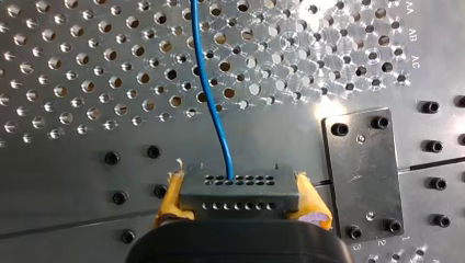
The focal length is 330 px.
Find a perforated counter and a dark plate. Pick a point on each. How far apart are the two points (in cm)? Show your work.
Perforated counter: pixel (82, 66), depth: about 23.9 cm
Dark plate: pixel (362, 169), depth: about 25.2 cm
Difference in the image plane: about 22.0 cm
Depth difference = 25.2 - 23.9 = 1.3 cm
Total distance = sqrt(difference in the image plane^2 + depth difference^2) = sqrt(22.0^2 + 1.3^2) = 22.0 cm
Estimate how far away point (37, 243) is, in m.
0.250
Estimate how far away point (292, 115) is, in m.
0.250
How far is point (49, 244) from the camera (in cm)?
25.0
